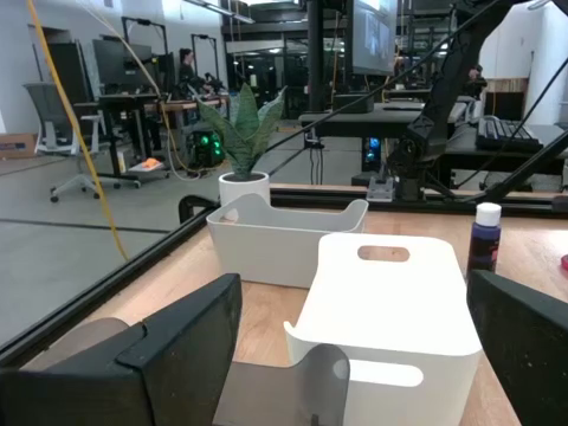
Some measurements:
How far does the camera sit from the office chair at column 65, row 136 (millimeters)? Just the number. 3748
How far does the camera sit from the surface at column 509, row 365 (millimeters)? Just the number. 82
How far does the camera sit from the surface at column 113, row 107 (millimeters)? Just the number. 3882
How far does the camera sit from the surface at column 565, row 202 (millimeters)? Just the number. 674
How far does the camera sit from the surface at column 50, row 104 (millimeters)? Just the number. 3674
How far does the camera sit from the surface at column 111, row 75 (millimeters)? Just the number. 4037
